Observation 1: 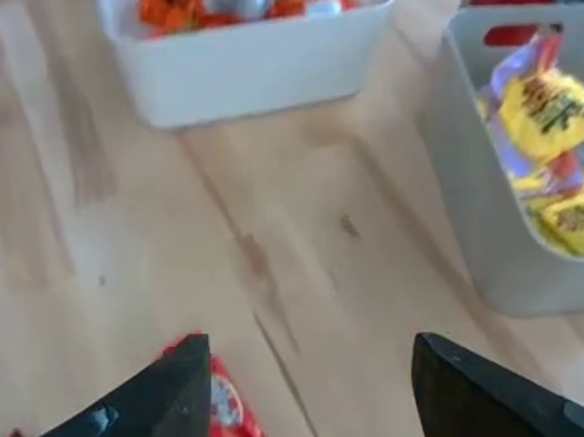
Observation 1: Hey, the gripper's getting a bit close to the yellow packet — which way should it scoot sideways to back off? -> left
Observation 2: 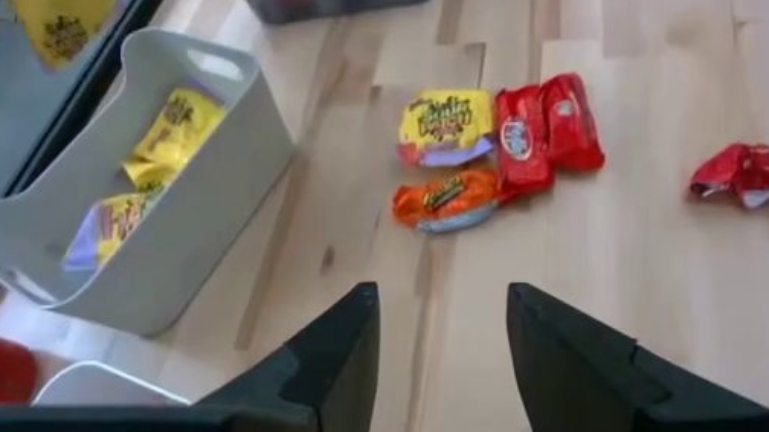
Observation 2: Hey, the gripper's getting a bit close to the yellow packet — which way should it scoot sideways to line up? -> left
